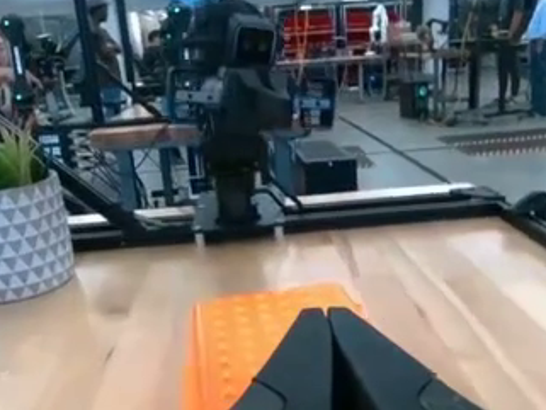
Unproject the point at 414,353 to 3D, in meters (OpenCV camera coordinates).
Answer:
(0.116, 0.122, 0.451)

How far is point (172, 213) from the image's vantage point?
0.81m

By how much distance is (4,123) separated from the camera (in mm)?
698

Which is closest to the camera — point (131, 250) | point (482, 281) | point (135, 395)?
point (135, 395)

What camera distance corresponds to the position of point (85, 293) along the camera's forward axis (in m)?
0.61

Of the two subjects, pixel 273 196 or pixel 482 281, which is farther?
pixel 273 196

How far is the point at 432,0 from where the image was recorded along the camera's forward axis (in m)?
2.54

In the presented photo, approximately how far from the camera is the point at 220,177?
74.8 centimetres

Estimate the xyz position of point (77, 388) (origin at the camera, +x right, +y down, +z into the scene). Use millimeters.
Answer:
(-154, 145, 434)

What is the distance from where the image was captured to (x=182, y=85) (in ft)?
1.89

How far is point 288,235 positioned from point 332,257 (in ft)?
0.33

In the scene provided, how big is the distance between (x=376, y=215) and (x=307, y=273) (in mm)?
195

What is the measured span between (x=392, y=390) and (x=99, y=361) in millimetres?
443

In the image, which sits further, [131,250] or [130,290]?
[131,250]

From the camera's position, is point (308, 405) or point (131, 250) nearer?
point (308, 405)

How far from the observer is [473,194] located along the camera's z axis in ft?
2.69

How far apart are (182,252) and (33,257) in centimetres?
17.8

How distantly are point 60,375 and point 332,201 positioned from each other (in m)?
0.48

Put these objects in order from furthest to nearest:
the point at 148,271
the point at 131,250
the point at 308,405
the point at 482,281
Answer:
the point at 131,250 → the point at 148,271 → the point at 482,281 → the point at 308,405

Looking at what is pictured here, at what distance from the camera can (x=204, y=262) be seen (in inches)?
26.58

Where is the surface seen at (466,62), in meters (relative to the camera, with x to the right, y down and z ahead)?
(0.742, -0.543, 2.172)

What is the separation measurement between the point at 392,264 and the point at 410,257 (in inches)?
1.11

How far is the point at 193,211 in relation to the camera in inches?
31.76
